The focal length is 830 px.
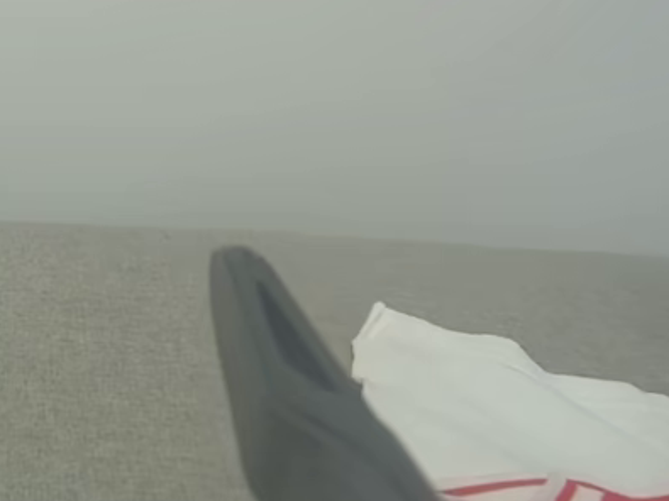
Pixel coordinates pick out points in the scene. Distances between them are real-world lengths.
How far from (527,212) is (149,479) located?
0.50 m

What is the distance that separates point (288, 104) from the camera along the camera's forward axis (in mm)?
612

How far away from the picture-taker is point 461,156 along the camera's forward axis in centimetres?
68.0

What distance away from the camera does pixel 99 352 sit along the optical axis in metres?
0.33

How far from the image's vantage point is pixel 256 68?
59.1cm

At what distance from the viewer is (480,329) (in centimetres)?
42.7

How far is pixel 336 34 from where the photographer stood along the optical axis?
59.9 centimetres

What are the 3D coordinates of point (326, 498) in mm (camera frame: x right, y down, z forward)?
(-1, 21, 75)

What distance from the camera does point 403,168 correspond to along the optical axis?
670mm

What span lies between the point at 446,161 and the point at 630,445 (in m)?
0.35

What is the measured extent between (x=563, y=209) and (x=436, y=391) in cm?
41.0

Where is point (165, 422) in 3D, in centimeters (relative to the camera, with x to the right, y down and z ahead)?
(-6.1, 6.4, 30.6)

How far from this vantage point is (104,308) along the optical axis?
0.36m

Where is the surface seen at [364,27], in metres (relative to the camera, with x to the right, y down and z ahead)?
(0.020, -0.155, 0.603)

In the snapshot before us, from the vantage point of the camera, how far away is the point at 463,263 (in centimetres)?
49.6
